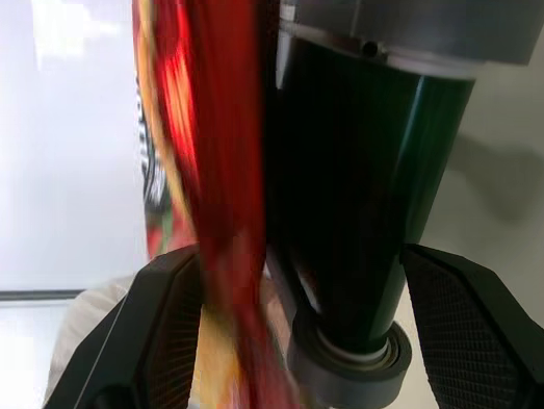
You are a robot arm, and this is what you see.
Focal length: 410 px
If I'm looking through this camera, how far away is point <365, 212>? Tell me briefly.
Around 3.7 in.
Is the distance from the camera to point <368, 264> greater than the distance to point <367, 45>? Reply YES or NO.
YES
Tell me how far into the scene point <482, 0> sits, measured from the camera. Tell me briefly.
Around 2.5 in.
